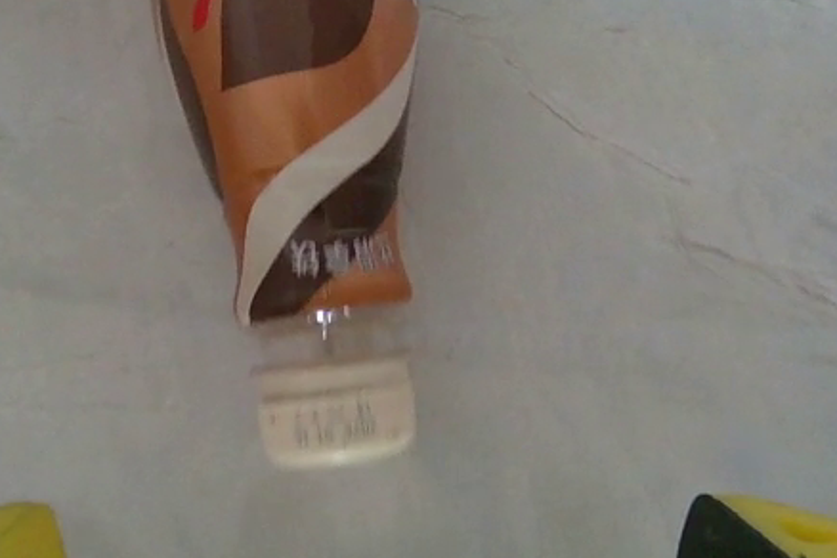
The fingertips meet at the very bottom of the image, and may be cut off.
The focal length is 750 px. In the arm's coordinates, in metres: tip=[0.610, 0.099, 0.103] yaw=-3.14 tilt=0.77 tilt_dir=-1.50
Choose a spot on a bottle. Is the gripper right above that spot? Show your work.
Bottle: pixel (285, 10)
Where the gripper would land: (393, 520)
Error right in the picture ≈ -0.017 m
Error up in the picture ≈ 0.092 m
Picture right, in the arm's axes = (cos(yaw), sin(yaw)) = (cos(-3.14), sin(-3.14)) = (-1.000, -0.002)
Picture up, in the arm's axes = (-sin(yaw), cos(yaw)) = (0.002, -1.000)
Move = error right * picture right + error up * picture up = -0.017 * (-1.000, -0.002) + 0.092 * (0.002, -1.000) = (0.017, -0.092) m
New position = tip + move = (0.610, 0.099) + (0.017, -0.092) = (0.627, 0.007) m
Length of the move = sqrt(0.017^2 + (-0.092)^2) = 0.094 m
Lined up (within 0.02 m)? 0.094 >= 0.02, so no
